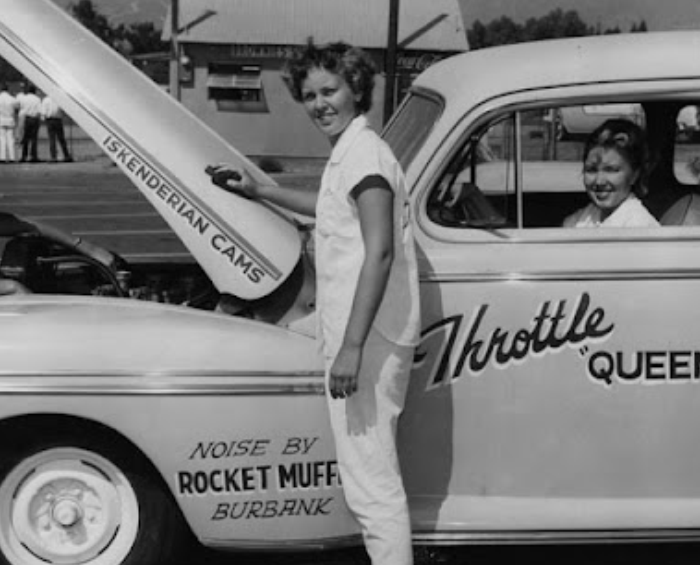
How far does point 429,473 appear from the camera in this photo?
15.6 ft

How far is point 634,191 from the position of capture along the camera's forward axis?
204 inches

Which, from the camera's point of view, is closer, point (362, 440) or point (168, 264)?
point (362, 440)

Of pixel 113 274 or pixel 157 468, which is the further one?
pixel 113 274

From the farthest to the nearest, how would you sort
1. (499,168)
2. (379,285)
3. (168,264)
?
(168,264)
(499,168)
(379,285)

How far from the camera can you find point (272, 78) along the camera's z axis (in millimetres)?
44019

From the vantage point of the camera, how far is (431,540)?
187 inches

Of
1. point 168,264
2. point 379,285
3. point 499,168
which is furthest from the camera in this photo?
point 168,264

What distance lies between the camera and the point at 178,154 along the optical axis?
17.7ft

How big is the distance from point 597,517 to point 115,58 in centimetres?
252

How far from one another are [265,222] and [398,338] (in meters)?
1.13

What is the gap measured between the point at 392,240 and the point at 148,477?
1177mm

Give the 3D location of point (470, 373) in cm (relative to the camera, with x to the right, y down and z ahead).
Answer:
(38, 29, 472)

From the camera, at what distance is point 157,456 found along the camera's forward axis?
15.2ft

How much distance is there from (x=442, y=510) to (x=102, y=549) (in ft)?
3.70

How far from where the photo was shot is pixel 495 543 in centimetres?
479

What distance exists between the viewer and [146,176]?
5.37 m

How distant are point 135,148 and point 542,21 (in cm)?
5762

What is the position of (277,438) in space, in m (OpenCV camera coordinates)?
(-0.23, 0.49, 4.67)

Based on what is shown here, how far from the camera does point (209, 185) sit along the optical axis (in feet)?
17.5

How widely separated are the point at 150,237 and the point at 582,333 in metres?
12.0

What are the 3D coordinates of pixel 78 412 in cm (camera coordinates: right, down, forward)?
(-85, 41, 462)

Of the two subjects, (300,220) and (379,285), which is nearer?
(379,285)
